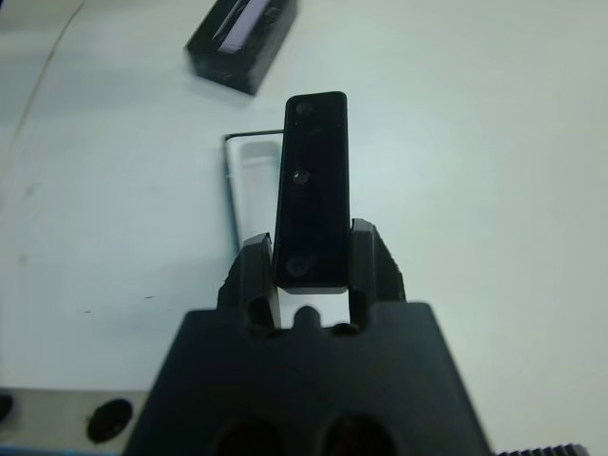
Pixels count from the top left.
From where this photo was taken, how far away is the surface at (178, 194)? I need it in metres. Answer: The camera is 0.199 metres from the surface at (178, 194).
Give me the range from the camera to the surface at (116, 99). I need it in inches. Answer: 8.5 inches.
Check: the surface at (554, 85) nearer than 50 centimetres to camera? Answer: Yes.
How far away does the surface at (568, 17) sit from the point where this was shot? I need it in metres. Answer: Looks like 0.293 metres.
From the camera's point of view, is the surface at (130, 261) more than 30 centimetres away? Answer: No.
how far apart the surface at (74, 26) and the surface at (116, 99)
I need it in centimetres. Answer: About 9.3 centimetres.
